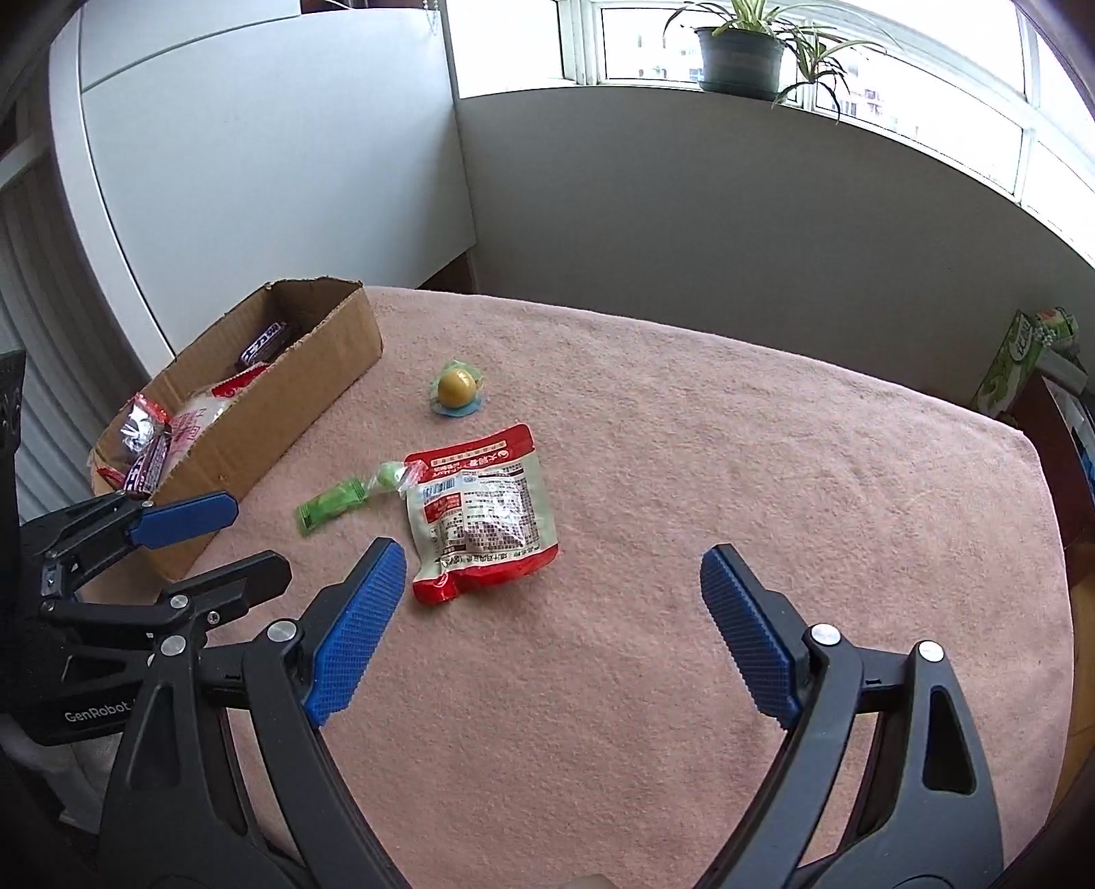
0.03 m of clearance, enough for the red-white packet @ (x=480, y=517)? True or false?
False.
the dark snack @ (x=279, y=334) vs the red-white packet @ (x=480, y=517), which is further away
dark snack
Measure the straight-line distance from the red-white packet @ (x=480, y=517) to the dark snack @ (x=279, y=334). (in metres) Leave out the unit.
0.292
